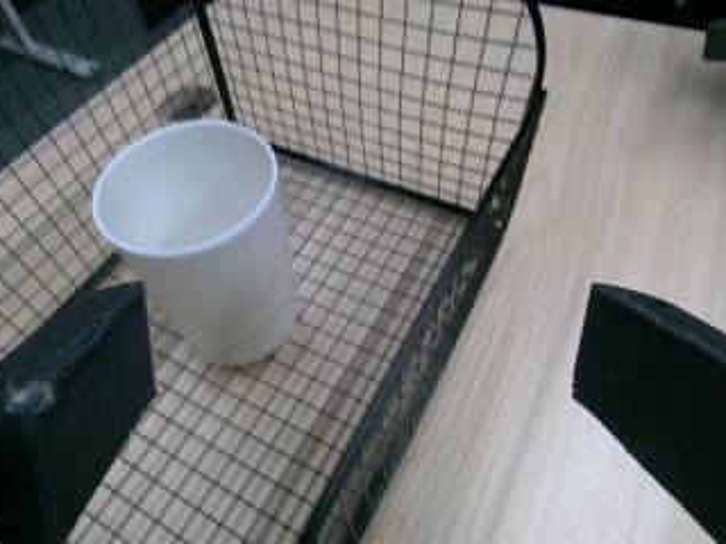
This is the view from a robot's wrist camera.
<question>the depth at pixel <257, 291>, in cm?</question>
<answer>About 20.1 cm.</answer>
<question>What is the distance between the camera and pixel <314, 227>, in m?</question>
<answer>I'd say 0.314 m.</answer>
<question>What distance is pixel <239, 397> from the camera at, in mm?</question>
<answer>Pixel <239, 397> sits about 246 mm away.</answer>
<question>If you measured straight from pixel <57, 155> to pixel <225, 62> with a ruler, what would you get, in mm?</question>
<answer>Around 167 mm, point to point.</answer>
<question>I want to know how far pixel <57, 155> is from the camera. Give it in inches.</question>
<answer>Approximately 14.4 in.</answer>
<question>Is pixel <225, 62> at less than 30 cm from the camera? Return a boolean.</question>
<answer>false</answer>
